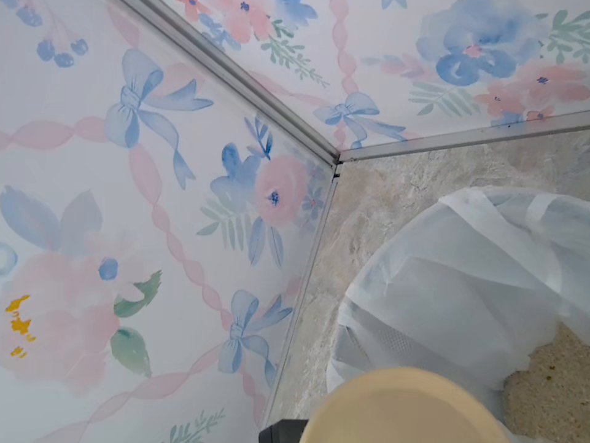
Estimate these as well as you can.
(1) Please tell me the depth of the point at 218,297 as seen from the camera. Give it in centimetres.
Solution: The point at 218,297 has a depth from the camera of 75.1 cm.
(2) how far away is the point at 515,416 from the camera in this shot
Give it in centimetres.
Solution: The point at 515,416 appears at a camera distance of 43.7 cm.
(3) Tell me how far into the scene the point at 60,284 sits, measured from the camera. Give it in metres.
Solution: Looking through the camera, the point at 60,284 is about 0.593 m away.
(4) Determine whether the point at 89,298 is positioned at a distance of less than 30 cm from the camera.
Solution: no
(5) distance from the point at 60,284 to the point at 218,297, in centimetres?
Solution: Measured point to point, the point at 60,284 and the point at 218,297 are 24.5 cm apart.
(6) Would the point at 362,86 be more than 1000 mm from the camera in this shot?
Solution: no
